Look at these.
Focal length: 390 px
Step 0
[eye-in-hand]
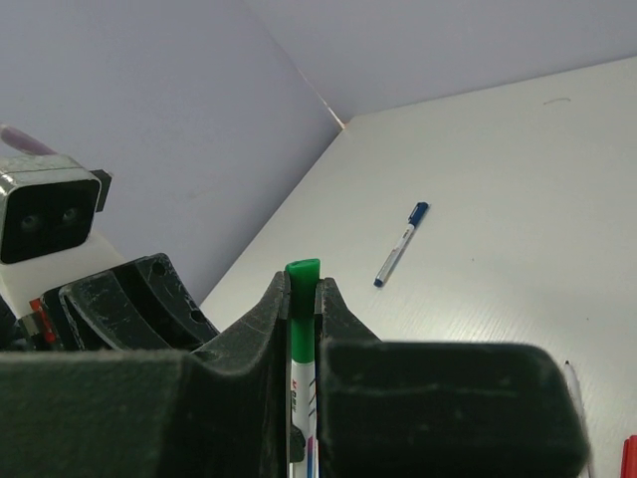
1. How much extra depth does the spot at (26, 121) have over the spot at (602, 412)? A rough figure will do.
35 cm.
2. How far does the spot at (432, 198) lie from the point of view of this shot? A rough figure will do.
55 cm.
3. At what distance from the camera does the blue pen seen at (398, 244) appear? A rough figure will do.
53 cm.
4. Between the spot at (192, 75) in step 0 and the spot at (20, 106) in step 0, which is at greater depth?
The spot at (192, 75) in step 0.
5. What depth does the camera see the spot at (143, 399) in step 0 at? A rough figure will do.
3 cm.
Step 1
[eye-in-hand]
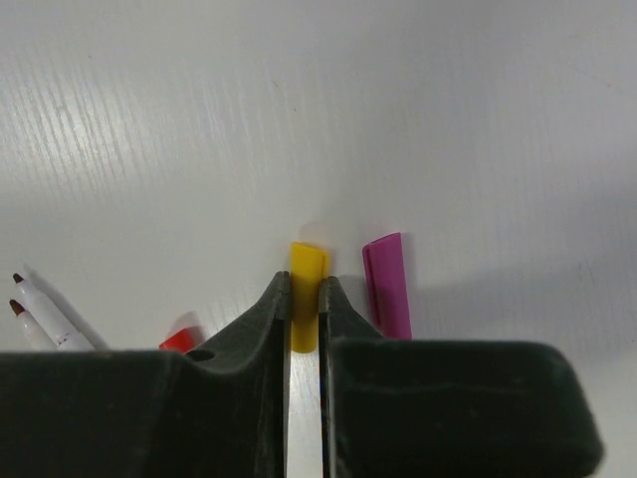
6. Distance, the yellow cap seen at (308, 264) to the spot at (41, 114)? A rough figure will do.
12 cm.
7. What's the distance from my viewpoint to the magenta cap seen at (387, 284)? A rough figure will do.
14 cm.
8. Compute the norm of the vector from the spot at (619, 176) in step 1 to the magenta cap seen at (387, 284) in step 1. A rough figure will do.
9 cm.
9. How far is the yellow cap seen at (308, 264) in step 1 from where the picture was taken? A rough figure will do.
14 cm.
